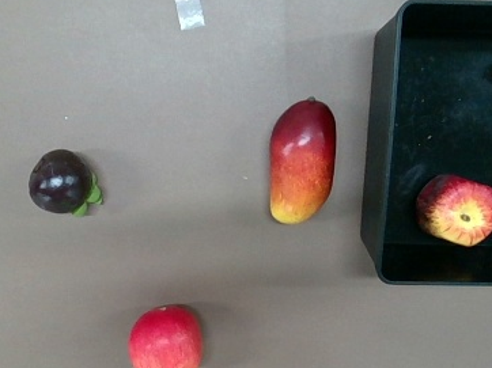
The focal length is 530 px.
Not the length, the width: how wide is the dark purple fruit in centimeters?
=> Roughly 6.0cm.
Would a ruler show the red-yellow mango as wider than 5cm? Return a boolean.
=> True
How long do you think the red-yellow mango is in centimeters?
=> I make the red-yellow mango about 11.5cm.
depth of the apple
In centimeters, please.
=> Around 48.3cm.
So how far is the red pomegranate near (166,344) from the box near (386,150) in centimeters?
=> Around 27.2cm.
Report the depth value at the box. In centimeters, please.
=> Around 44.6cm.
